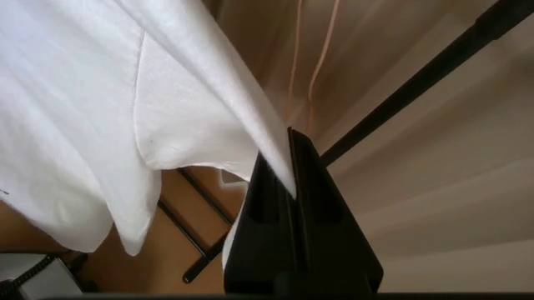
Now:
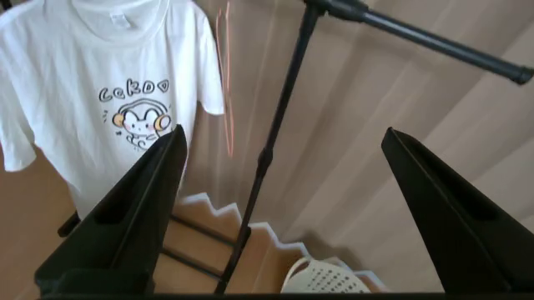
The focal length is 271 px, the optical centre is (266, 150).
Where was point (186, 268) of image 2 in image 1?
[175, 229]
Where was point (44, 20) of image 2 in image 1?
out of view
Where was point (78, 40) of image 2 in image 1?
out of view
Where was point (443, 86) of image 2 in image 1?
out of view
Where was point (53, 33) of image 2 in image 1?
out of view
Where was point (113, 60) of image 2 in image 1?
out of view
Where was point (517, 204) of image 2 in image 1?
out of view
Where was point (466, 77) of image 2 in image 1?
out of view
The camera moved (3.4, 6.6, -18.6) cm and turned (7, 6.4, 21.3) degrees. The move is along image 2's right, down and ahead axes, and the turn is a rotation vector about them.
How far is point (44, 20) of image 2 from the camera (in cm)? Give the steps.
In image 1: out of view, so can't triangulate
Depth ~ 46.6 cm
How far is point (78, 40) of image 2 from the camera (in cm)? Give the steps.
In image 1: out of view, so can't triangulate
Depth ~ 52.9 cm
